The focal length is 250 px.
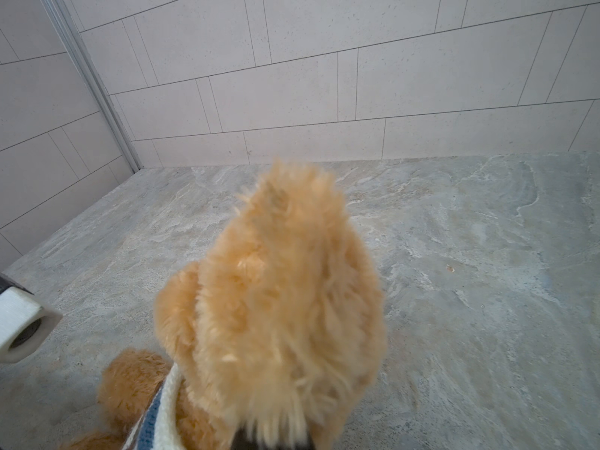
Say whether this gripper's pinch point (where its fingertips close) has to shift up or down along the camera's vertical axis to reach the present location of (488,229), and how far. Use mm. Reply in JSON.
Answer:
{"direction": "up", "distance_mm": 48}

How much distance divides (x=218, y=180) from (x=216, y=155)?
0.133 metres

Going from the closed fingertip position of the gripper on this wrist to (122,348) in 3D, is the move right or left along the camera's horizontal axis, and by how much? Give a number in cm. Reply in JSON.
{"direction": "left", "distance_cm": 20.6}

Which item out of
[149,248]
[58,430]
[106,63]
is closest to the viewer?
[58,430]

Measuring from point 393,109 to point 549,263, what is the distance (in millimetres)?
360

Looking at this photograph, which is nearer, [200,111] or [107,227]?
[107,227]

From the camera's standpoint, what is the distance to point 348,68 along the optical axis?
53.9 centimetres

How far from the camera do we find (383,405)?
0.736 ft

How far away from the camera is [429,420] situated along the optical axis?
0.215 m

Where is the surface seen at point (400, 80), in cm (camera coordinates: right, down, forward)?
(18.6, -25.6, 53.5)

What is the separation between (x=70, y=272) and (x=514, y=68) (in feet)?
2.736

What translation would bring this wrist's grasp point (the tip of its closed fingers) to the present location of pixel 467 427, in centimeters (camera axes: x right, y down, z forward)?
(14.5, 9.5, 12.2)

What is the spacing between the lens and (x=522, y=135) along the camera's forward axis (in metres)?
0.542

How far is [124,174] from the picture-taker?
29.47 inches

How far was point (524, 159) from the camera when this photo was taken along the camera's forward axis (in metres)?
0.520

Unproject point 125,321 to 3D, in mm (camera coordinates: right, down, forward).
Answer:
(-239, 123, 310)

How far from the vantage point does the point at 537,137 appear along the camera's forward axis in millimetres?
538

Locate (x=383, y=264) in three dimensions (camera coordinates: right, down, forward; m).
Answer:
(0.107, 0.051, 0.351)

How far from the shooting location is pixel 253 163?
27.39 inches

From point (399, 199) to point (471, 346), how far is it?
0.824 ft

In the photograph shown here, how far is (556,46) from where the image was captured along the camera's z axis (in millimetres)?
474

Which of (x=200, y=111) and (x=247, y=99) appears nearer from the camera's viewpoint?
(x=247, y=99)

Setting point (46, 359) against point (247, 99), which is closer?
point (46, 359)

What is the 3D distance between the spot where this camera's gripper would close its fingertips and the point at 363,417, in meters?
0.175

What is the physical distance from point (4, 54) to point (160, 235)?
20.15 inches

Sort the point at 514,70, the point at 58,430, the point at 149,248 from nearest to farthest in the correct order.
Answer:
the point at 58,430 < the point at 149,248 < the point at 514,70

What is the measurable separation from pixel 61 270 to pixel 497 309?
2.142 ft
